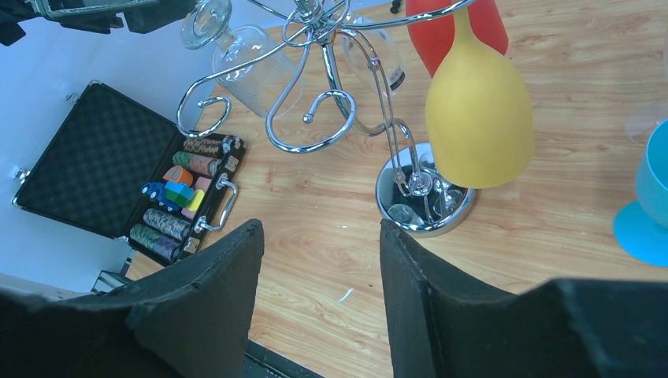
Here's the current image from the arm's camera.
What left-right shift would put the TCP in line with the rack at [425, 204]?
Right by 137 millimetres.
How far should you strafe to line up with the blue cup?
Right by 340 millimetres.
